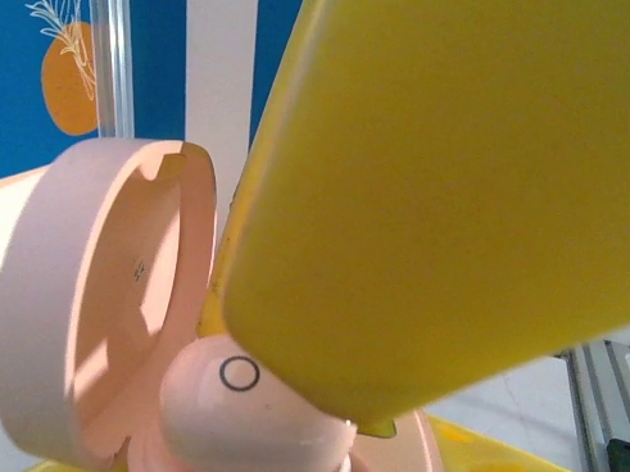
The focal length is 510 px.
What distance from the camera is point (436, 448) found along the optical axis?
0.07 m

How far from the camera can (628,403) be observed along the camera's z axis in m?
0.57

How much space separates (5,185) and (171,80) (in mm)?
284

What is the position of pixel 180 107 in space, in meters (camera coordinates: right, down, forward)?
(-0.210, -0.200, 0.777)

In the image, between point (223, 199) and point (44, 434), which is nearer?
point (44, 434)

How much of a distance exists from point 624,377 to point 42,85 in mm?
831

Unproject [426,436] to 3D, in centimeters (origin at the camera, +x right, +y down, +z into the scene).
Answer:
(1.6, 2.9, 7.3)

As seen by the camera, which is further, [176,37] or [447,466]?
[176,37]

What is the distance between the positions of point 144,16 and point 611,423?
0.80m

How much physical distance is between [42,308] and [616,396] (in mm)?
668

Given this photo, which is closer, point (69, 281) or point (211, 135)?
point (69, 281)

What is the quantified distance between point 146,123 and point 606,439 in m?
0.74

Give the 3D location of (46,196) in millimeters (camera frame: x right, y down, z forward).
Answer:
(-25, -4, 46)

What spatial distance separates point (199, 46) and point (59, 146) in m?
0.25

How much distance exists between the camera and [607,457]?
1.608 feet

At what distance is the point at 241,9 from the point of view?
2.285 ft

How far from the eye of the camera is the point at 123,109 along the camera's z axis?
795mm

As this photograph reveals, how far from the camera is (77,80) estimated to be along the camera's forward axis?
28.87 inches

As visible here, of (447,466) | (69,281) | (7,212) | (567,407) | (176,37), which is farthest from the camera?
(176,37)

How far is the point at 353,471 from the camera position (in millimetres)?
63

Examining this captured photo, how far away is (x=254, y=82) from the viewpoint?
725mm

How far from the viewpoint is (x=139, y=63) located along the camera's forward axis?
2.540ft

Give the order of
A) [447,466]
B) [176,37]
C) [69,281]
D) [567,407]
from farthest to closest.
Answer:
1. [176,37]
2. [567,407]
3. [447,466]
4. [69,281]
